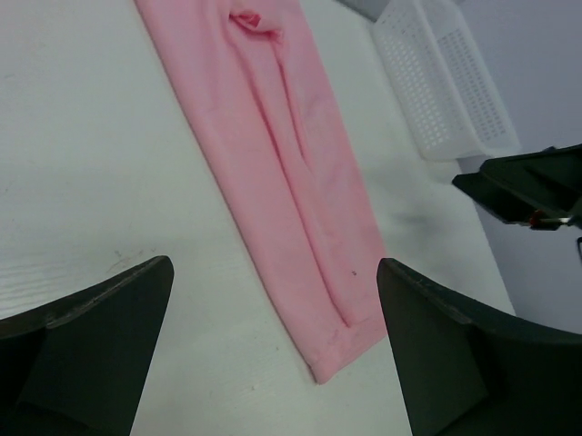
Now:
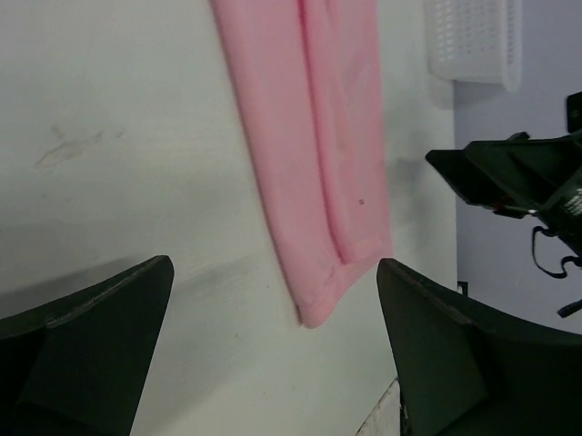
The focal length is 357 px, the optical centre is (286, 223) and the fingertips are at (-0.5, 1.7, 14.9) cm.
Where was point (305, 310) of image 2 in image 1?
[314, 368]
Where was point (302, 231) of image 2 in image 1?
[299, 301]
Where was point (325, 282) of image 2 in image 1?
[328, 341]
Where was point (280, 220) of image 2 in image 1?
[278, 294]
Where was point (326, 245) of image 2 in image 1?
[328, 313]
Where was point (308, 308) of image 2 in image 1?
[316, 366]
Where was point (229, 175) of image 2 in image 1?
[232, 266]
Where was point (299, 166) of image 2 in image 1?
[289, 252]
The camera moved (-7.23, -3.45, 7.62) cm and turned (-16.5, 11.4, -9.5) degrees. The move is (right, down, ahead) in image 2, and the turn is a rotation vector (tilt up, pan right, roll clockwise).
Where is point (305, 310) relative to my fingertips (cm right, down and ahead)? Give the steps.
Match in image 1: (314, 368)
Lens distortion: small
Corrected for the turn = (314, 368) rotated by (16.5, -11.4, 9.5) degrees = (228, 256)
Disparity in x = 228 − 305 = -77 px
Pixels from centre = 228 − 286 = -58 px
Depth = (focal length × move right − pixels from centre × move ahead) ÷ disparity = (357 × (-7.23) − (-58) × 7.62) ÷ (-77) = (-2581.11 − (-441.96)) ÷ (-77) = -2139.15 ÷ (-77) = 27.8 cm
Right of the camera = (x − centre x) × depth ÷ focal length = (305 − 286) × 27.8 ÷ 357 = 1.5 cm
Down from the camera = (y − centre y) × depth ÷ focal length = (310 − 223) × 27.8 ÷ 357 = 6.8 cm
Offset = (right, down, depth) − fingertips = (1.5, 6.8, 27.8) − (-0.5, 1.7, 14.9) = (2.0, 5.1, 12.9) cm
If I closed now, would that point be between the fingertips? no
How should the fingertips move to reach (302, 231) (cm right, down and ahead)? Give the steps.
Match in image 1: (299, 301)
Lens distortion: small
Corrected for the turn = (299, 301) rotated by (16.5, -11.4, 9.5) degrees = (223, 193)
Disparity in x = 223 − 302 = -79 px
Pixels from centre = 223 − 286 = -63 px
Depth = (focal length × move right − pixels from centre × move ahead) ÷ disparity = (357 × (-7.23) − (-63) × 7.62) ÷ (-79) = (-2581.11 − (-480.06)) ÷ (-79) = -2101.05 ÷ (-79) = 26.6 cm
Right of the camera = (x − centre x) × depth ÷ focal length = (302 − 286) × 26.6 ÷ 357 = 1.2 cm
Down from the camera = (y − centre y) × depth ÷ focal length = (231 − 223) × 26.6 ÷ 357 = 0.6 cm
Offset = (right, down, depth) − fingertips = (1.2, 0.6, 26.6) − (-0.5, 1.7, 14.9) = (1.7, -1.1, 11.7) cm
If I closed now, would that point be between the fingertips? no
